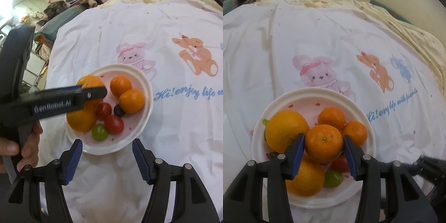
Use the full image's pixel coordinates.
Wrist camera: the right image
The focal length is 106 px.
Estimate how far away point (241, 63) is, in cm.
16.9
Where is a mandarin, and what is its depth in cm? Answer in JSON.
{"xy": [323, 143], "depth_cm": 10.0}
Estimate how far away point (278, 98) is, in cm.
15.9
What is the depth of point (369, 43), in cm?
30.4
